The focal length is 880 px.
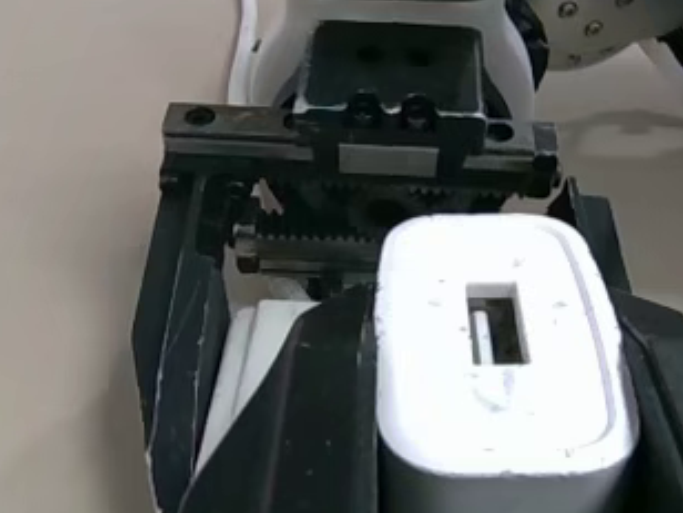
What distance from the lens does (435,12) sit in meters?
0.170

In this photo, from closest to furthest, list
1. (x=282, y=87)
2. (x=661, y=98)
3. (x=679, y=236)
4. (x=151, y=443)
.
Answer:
(x=151, y=443)
(x=282, y=87)
(x=679, y=236)
(x=661, y=98)

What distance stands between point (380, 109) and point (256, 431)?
3.92 inches

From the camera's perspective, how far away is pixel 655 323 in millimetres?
83

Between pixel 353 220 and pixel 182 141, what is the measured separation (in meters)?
0.036

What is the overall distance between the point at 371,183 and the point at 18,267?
109 mm

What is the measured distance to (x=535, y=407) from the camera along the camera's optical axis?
72mm

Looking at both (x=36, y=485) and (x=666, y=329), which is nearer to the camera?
(x=666, y=329)

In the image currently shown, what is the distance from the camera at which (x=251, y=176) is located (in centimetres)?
17.3

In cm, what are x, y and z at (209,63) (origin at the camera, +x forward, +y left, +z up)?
(34.3, 5.1, 7.5)

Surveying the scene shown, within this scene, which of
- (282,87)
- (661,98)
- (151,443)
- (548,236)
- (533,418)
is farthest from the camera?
(661,98)

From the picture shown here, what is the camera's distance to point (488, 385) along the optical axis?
75 millimetres

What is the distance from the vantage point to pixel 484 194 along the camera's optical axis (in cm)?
16.9

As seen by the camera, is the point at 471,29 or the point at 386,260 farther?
the point at 471,29

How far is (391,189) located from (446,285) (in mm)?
85

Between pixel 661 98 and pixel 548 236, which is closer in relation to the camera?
pixel 548 236

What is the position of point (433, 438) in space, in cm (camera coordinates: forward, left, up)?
(7.1, -0.8, -1.5)

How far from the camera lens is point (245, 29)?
0.373 metres

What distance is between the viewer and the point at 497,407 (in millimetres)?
73

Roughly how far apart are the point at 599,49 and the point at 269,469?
230 mm

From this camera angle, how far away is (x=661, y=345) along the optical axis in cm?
7.8

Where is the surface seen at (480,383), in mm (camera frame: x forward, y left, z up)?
(75, -12, -11)

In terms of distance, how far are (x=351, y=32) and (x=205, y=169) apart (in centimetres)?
4.0
